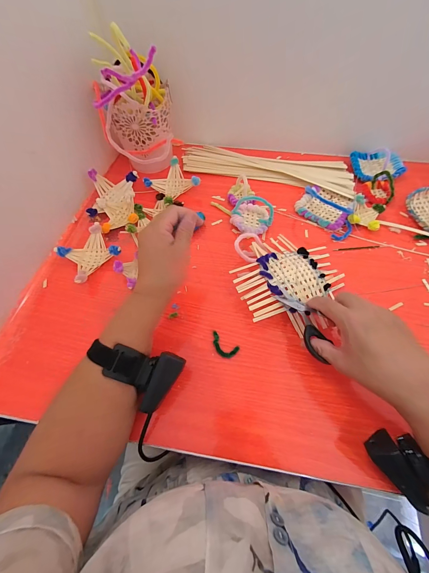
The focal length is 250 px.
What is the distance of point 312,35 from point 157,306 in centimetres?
57.9

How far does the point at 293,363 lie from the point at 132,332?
217 mm

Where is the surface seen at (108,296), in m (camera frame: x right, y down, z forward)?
(-0.179, 0.016, 0.419)

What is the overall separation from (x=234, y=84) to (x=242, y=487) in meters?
0.709

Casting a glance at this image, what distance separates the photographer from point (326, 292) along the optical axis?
0.366m

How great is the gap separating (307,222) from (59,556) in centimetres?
50.6

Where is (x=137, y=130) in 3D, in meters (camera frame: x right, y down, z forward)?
(-0.139, -0.281, 0.448)

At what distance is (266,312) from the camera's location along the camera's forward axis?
1.136 feet

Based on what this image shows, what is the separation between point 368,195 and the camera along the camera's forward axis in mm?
480

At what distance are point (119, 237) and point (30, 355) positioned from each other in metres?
0.232

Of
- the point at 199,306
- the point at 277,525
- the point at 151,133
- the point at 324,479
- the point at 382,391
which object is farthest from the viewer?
the point at 151,133

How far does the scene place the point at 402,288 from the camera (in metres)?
0.396

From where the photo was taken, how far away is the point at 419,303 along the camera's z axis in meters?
0.383

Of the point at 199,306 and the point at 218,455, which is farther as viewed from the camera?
the point at 199,306

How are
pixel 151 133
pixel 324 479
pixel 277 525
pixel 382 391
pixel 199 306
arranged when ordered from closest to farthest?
pixel 277 525 → pixel 382 391 → pixel 324 479 → pixel 199 306 → pixel 151 133

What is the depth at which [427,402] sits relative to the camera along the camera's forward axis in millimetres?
217

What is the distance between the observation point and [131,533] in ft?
0.572

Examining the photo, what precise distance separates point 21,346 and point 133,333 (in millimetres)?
212

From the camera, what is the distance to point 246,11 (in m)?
0.474

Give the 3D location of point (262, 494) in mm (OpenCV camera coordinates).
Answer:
(43, 185, 222)

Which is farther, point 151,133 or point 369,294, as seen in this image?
point 151,133

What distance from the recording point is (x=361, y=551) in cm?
18.7

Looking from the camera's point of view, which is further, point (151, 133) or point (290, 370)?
point (151, 133)
